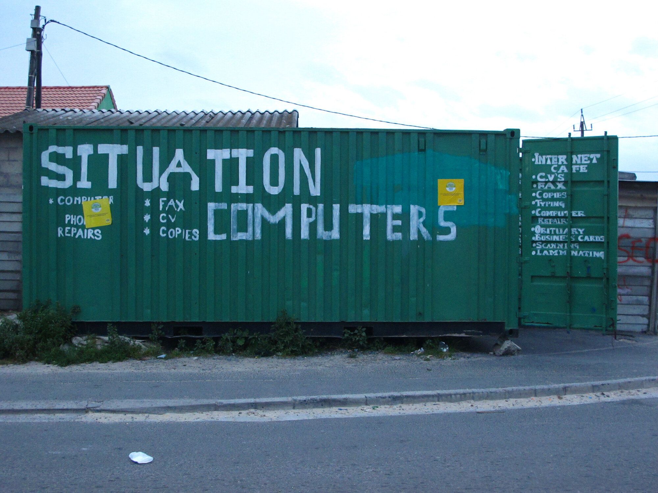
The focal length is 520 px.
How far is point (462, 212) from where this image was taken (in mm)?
7422

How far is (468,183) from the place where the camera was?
7402 mm

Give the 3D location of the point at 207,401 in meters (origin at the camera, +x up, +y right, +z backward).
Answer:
(-1.67, -1.30, -5.54)

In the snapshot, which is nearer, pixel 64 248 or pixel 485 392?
pixel 485 392

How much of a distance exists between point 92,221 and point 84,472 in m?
4.21

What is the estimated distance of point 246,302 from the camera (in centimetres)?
741

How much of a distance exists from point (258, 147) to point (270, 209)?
2.96 ft

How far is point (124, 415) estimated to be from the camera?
5359 millimetres

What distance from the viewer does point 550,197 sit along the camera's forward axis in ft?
24.9

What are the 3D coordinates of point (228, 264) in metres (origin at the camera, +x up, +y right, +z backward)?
(-0.26, -1.44, -7.40)

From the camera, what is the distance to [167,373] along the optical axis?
652 cm

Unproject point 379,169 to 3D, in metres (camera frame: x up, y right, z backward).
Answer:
(1.11, 0.73, -7.40)

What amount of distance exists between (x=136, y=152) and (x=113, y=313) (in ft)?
7.60

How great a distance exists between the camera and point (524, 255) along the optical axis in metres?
7.68

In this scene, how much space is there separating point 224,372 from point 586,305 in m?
5.25

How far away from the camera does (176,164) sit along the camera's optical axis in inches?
289

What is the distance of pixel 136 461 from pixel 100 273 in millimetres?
3794

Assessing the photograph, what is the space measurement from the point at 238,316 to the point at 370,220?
2353 mm

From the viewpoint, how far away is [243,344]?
7508 mm

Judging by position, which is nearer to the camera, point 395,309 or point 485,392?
point 485,392

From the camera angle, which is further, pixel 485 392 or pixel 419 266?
pixel 419 266
